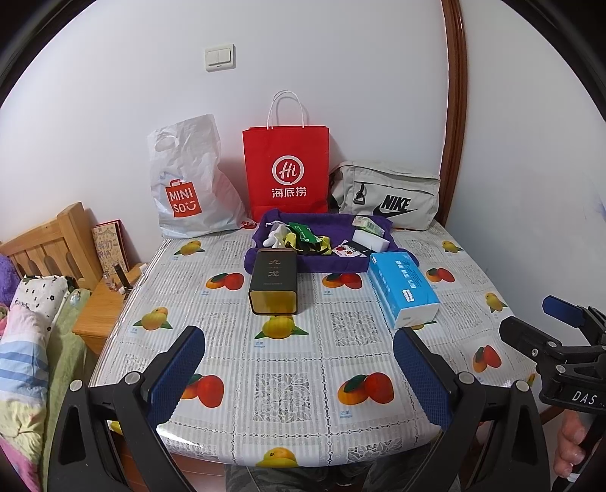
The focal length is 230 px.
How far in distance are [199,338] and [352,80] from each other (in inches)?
30.55

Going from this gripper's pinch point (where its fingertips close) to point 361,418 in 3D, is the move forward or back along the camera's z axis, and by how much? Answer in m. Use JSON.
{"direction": "forward", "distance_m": 0.123}

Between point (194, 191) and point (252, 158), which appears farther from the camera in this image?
point (252, 158)

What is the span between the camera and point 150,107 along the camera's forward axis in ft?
1.647

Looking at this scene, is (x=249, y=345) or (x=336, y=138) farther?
(x=336, y=138)

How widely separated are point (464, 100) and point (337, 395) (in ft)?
3.165

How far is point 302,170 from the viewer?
0.597 metres

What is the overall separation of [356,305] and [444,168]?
2.282 feet

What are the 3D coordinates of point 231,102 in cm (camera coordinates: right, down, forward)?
(-20.0, -47.8, 55.2)

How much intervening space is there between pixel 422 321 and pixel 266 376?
28.7 cm

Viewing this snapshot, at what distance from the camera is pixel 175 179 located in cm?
48.1

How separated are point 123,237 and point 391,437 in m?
1.044

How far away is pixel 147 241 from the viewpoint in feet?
2.559

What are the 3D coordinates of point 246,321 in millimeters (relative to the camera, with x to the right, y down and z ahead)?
(-92, 103, 396)

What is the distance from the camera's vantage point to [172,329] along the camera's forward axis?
368mm

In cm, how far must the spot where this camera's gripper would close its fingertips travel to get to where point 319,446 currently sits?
22.0

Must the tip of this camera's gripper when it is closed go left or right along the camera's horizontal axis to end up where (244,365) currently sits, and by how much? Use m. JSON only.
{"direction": "left", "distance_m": 0.082}

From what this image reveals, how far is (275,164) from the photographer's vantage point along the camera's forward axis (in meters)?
0.581

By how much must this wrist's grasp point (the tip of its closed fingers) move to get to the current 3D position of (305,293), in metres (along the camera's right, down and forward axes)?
(0.012, 0.025, 0.320)

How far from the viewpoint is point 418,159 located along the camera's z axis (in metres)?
0.718

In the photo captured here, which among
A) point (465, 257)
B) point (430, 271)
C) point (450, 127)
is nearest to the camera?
point (430, 271)

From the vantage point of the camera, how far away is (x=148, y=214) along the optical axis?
2.357 ft

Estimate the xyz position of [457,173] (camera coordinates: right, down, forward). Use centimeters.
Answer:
(60.2, -33.9, 69.0)

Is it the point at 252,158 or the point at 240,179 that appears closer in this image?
the point at 252,158

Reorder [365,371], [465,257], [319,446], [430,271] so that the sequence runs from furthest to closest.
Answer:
1. [465,257]
2. [430,271]
3. [365,371]
4. [319,446]

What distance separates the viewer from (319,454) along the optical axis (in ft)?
0.714

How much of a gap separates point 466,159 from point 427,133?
172 millimetres
